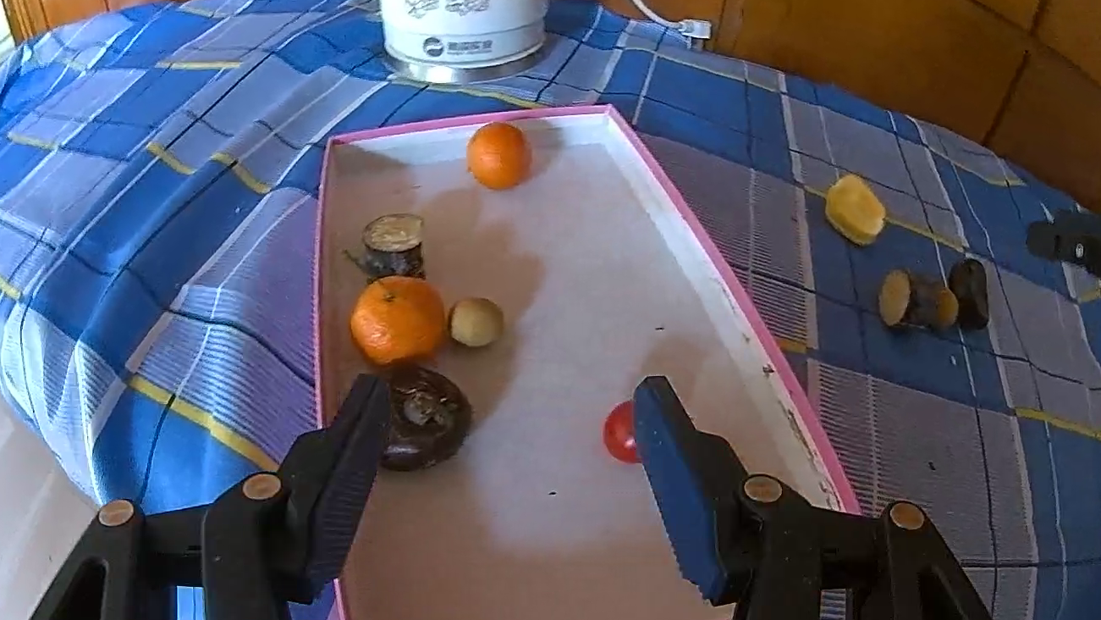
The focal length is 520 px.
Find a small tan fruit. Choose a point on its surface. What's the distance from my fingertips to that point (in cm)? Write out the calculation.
Where the fingertips would meet: pixel (508, 383), depth ≈ 13.1 cm
Small tan fruit: pixel (476, 323), depth ≈ 22.1 cm
Forward = object depth - fingertip depth = 22.1 - 13.1 = 9.0 cm
Right of the fingertips ≈ -1.4 cm
Down from the fingertips ≈ -0.3 cm
Distance = sqrt(forward^2 + right^2 + down^2) = sqrt(9.0^2 + (-1.4)^2 + (-0.3)^2) = 9.1 cm
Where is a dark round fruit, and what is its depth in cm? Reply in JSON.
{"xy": [427, 429], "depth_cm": 18.2}
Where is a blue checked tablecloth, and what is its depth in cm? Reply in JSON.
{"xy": [134, 166], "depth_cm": 31.6}
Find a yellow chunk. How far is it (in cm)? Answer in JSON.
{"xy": [855, 210], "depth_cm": 29.5}
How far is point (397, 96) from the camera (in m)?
0.396
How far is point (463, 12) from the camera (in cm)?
37.7
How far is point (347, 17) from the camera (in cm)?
50.7
